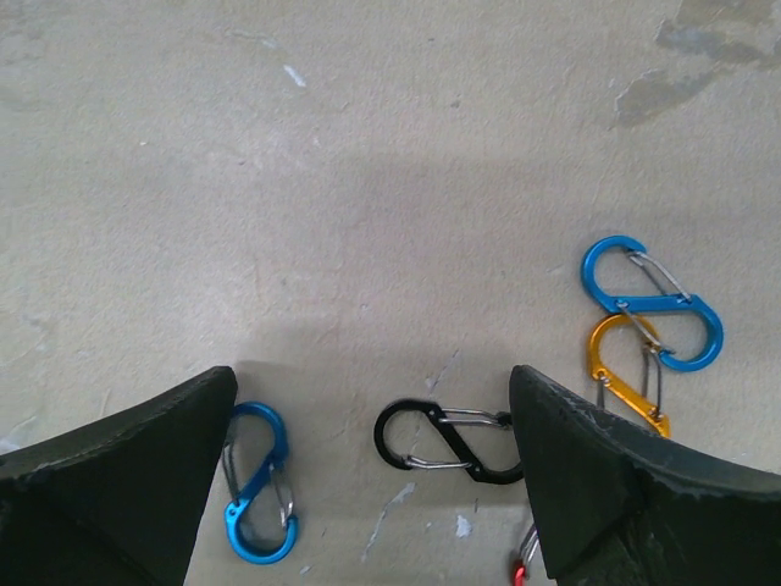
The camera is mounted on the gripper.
> Looking from the camera, where would a wedge on the blue clip at pixel (272, 469) stop it from drifting sideways into the black clip at pixel (500, 420), left or right? Answer in JSON.
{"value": "right"}
> From the camera's view, if the gripper moved a little leftward, would the space between it and the black clip at pixel (500, 420) get larger or smaller? Answer in JSON.
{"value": "larger"}
